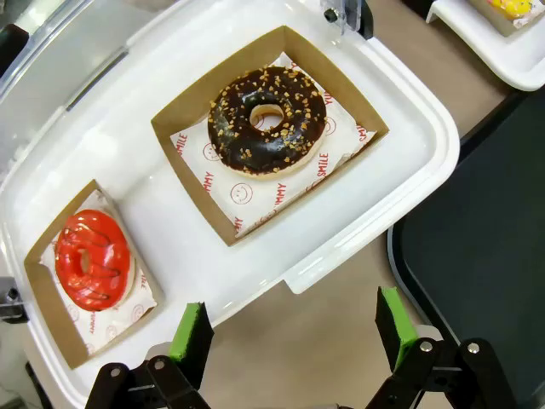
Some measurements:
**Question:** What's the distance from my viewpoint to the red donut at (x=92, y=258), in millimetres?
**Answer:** 226 mm

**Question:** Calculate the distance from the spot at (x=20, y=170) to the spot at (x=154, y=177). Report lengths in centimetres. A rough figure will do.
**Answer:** 21 cm

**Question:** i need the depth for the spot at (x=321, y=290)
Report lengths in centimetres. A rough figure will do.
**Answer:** 23 cm

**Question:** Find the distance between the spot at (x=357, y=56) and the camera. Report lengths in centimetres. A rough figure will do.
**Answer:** 24 cm

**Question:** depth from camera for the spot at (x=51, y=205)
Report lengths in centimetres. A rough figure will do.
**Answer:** 29 cm

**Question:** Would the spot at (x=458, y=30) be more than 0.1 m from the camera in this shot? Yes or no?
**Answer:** yes

